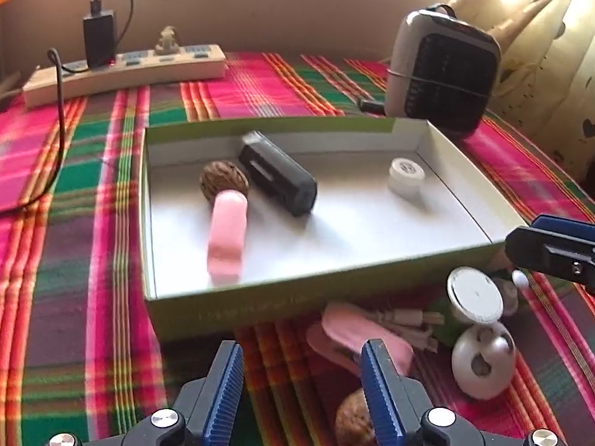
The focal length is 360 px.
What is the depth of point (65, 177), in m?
0.223
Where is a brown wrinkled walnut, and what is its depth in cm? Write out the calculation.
Location: (221, 175)
Edges: (200, 185), (245, 175)
Span in the image = √((245 − 200)² + (185 − 175)²) = 46 px
Real span ≈ 2.8 cm
Distance from the camera = focal length × real span / span in the image = 360 × 2.8 / 46 = 21.9 cm
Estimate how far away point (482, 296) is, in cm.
16.4
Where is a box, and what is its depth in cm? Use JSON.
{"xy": [366, 240], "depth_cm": 22.3}
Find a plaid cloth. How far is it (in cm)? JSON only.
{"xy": [17, 334], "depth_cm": 13.9}
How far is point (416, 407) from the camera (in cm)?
8.1
